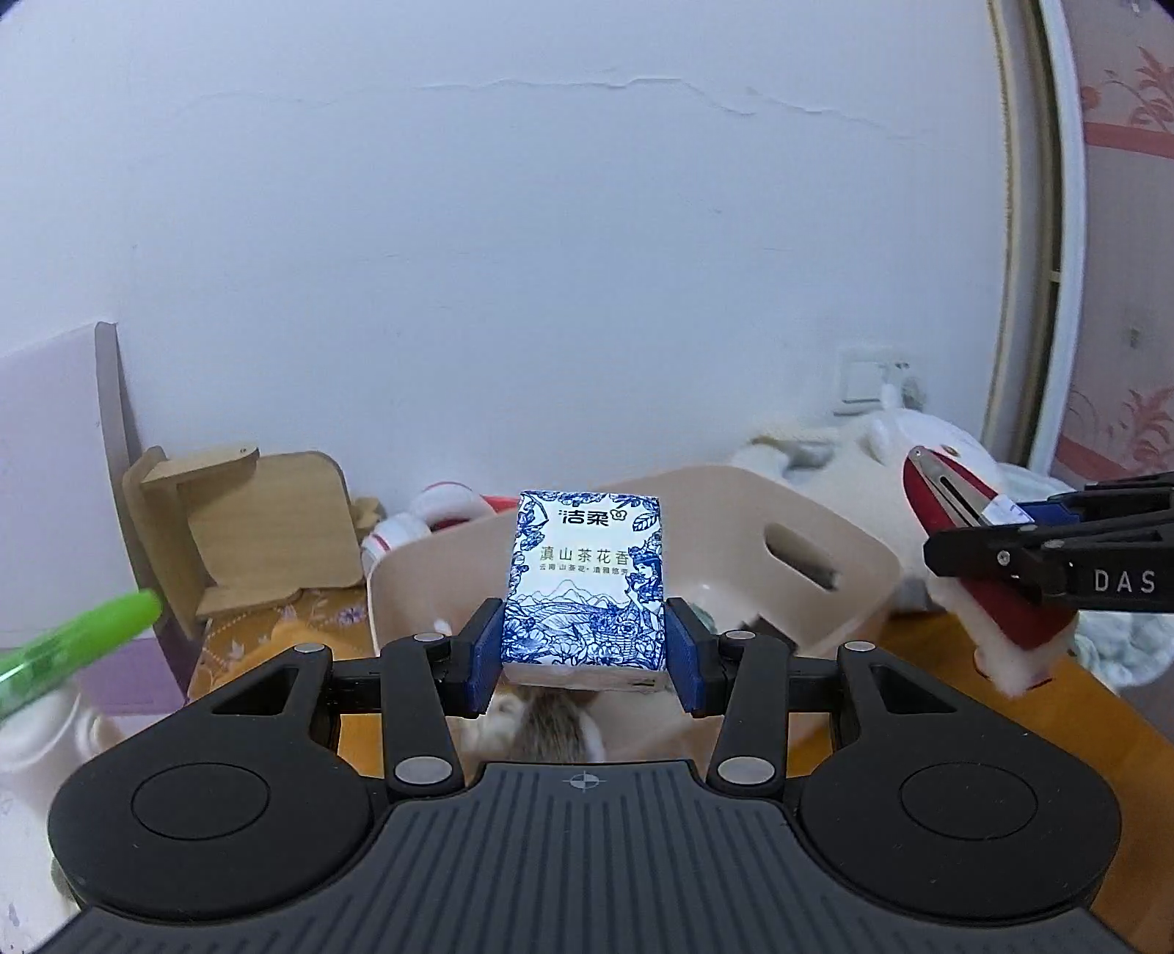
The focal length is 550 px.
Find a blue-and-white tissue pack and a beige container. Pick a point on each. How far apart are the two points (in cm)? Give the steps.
Blue-and-white tissue pack: at (585, 580), depth ≈ 15.0 cm
Beige container: at (830, 558), depth ≈ 36.1 cm
Difference in the image plane ≈ 17.8 cm
Depth difference = 36.1 − 15.0 = 21.1 cm
Straight-line distance = √(difference in the image plane² + depth difference²) = √(17.8² + 21.1²) = 27.6 cm
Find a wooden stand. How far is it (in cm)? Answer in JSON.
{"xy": [243, 529], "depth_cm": 43.0}
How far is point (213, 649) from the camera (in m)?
0.391
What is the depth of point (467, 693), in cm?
10.1
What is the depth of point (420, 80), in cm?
36.8
